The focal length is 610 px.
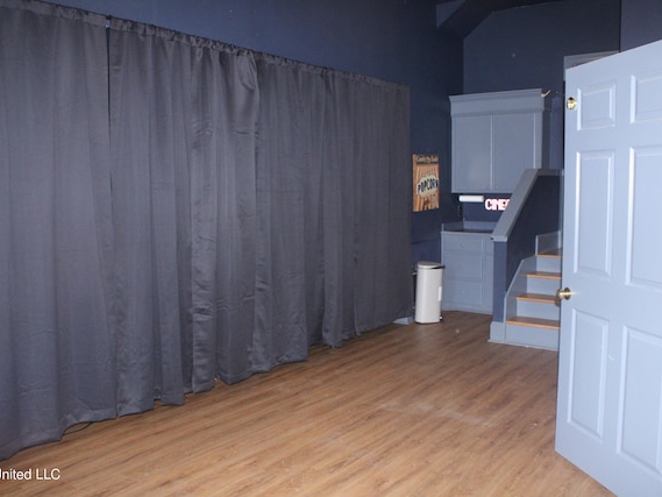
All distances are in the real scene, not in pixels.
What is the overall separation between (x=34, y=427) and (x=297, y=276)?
2.14 metres

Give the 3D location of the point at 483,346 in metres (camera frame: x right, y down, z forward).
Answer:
(1.33, 0.85, 5.31)

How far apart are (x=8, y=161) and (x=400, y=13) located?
172 inches

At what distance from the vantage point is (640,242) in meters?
2.54

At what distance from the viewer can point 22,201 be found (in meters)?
3.04

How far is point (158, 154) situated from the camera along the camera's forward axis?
3661 millimetres

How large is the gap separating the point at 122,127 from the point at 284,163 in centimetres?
142

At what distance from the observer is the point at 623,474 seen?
2.66 m

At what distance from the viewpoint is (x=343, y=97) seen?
5180 mm

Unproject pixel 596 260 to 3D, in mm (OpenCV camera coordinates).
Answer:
(1227, 54, 2814)

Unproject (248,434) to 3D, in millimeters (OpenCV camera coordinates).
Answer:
(-464, 1045, 3414)

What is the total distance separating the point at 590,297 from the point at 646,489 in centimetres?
84

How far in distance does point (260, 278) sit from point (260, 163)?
32.8 inches

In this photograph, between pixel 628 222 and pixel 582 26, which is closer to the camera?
pixel 628 222

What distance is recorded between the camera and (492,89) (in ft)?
23.9

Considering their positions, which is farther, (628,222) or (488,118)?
(488,118)

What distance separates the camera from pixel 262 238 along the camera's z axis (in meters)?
4.41

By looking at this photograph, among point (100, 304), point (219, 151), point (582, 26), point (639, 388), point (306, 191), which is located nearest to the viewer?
point (639, 388)

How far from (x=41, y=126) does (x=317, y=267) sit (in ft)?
8.11

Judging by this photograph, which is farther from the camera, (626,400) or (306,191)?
(306,191)

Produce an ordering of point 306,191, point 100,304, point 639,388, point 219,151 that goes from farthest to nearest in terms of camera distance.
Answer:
point 306,191 → point 219,151 → point 100,304 → point 639,388

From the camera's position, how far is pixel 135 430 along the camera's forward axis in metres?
3.45

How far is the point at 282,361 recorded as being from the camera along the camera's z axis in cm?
464
